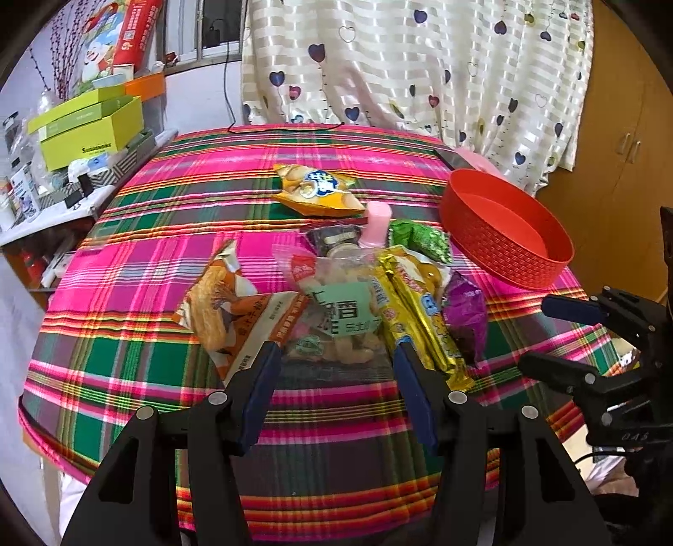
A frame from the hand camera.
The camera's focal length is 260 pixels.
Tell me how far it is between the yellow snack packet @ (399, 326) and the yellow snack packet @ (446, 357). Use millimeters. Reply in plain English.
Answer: About 42 millimeters apart.
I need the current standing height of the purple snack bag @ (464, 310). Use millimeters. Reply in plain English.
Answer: It stands 44 millimeters high.
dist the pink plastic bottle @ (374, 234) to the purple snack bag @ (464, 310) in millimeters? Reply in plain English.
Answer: It comes to 123 millimeters.
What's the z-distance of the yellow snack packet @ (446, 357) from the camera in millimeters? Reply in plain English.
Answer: Approximately 168 millimeters.
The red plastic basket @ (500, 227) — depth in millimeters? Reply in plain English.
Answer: Roughly 338 millimeters from the viewpoint.
